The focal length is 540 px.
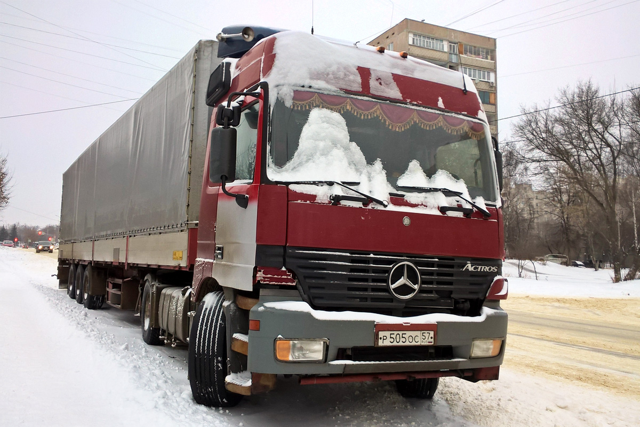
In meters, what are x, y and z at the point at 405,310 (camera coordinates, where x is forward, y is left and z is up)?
(4.17, -0.66, -0.75)

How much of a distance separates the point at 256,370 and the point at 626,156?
34186mm

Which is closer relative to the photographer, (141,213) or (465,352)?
(465,352)

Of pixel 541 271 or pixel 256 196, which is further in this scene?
pixel 541 271

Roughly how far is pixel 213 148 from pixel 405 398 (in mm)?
3001

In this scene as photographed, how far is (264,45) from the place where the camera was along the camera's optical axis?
4512mm

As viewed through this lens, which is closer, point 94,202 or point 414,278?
point 414,278

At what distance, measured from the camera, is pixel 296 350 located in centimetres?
371

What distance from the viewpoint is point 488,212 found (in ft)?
14.9

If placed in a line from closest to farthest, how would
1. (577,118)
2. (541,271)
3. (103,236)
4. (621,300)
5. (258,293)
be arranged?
1. (258,293)
2. (103,236)
3. (621,300)
4. (577,118)
5. (541,271)

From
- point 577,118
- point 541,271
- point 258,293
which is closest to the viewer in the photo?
point 258,293

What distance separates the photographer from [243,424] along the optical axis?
13.9 ft

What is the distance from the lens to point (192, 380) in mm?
4578

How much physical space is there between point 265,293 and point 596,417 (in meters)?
3.13

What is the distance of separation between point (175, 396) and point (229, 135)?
91.8 inches

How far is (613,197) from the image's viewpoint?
3109 cm

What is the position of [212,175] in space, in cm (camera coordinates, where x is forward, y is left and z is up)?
(434, 86, 30)

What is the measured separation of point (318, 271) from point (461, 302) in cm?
133

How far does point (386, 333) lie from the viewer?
3.87 m

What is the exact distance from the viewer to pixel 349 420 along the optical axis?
4.47 meters

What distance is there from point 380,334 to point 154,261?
4.00 metres

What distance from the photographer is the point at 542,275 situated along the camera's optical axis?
33438 millimetres

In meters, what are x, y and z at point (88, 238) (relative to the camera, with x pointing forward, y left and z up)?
(11.68, 5.02, -0.54)
